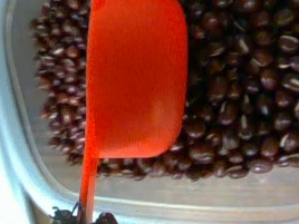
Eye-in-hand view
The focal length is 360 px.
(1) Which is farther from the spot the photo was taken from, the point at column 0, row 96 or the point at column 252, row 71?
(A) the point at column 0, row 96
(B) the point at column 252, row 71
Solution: A
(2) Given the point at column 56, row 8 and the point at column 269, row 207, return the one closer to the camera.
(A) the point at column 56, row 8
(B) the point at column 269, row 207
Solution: B
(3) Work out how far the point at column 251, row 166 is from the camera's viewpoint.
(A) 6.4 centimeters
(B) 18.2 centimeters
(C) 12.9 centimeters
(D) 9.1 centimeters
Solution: C
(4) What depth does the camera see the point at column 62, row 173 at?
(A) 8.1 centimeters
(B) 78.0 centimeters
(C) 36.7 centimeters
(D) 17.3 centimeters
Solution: D
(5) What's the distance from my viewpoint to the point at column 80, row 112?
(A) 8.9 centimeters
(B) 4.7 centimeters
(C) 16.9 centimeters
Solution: C
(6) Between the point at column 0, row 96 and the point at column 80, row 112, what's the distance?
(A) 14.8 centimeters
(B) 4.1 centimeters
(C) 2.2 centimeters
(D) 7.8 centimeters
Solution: B
